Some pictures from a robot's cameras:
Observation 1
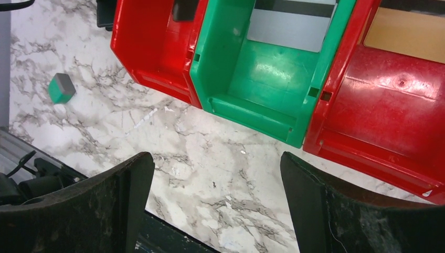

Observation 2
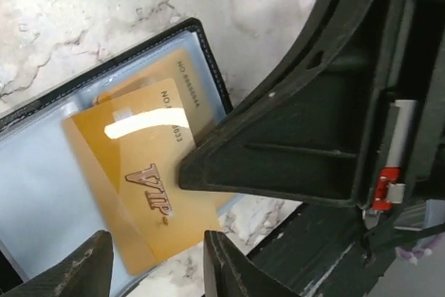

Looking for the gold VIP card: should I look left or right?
left
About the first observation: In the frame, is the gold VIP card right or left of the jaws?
right
